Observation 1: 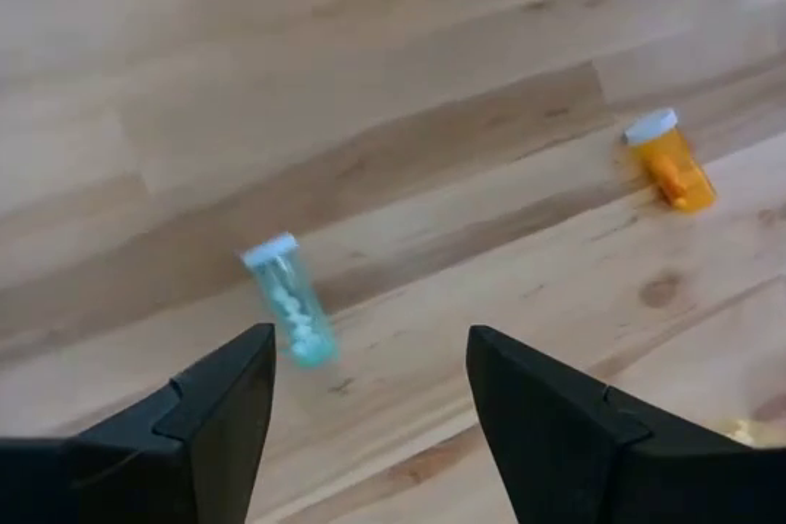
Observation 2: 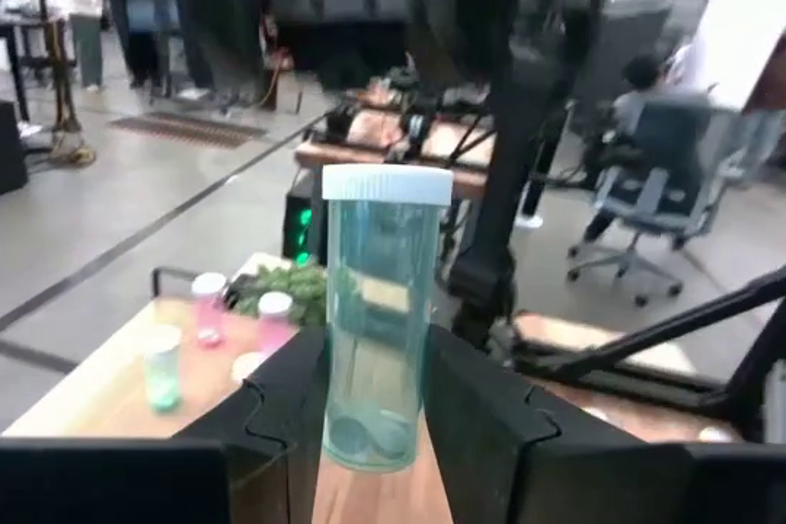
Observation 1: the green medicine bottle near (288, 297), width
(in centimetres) Around 2.6 cm.
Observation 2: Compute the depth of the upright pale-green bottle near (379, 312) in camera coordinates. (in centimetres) Around 9.9 cm.
